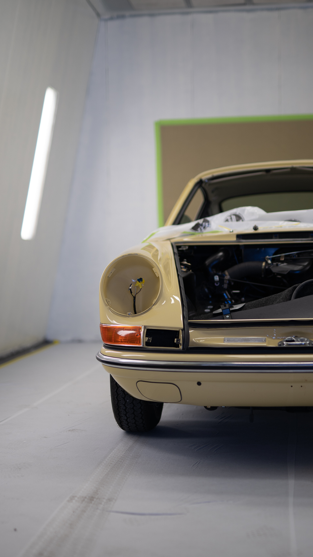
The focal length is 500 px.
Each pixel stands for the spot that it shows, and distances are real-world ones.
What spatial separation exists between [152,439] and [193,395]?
656mm

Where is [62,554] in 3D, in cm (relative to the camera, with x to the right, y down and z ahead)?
(-29, 85, 153)

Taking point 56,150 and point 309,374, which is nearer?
point 309,374

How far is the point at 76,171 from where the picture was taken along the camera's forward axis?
6773mm

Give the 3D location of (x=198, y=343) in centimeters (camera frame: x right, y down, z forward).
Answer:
(17, 27, 207)

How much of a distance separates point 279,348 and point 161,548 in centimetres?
87

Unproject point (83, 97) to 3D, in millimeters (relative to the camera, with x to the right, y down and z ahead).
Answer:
(-958, -2376, 6663)

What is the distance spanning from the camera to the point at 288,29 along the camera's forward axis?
6431 mm

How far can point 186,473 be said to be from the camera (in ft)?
7.01

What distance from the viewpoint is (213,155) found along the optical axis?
6572mm

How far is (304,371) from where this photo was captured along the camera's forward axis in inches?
75.6

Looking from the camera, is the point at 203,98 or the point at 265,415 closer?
the point at 265,415

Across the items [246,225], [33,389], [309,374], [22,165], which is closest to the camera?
[309,374]

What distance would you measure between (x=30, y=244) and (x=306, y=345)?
4200 mm

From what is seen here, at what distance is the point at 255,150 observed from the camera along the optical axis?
21.4 feet

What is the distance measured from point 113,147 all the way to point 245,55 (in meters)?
2.06

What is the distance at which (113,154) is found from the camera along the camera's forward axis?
6748 mm

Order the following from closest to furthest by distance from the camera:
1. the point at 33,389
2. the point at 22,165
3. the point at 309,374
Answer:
the point at 309,374, the point at 33,389, the point at 22,165

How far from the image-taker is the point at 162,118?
6684mm

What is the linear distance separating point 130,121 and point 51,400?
4.37 metres

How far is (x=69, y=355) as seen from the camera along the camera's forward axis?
5545mm

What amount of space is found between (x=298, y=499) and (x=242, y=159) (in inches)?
208

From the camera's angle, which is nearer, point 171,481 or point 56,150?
point 171,481
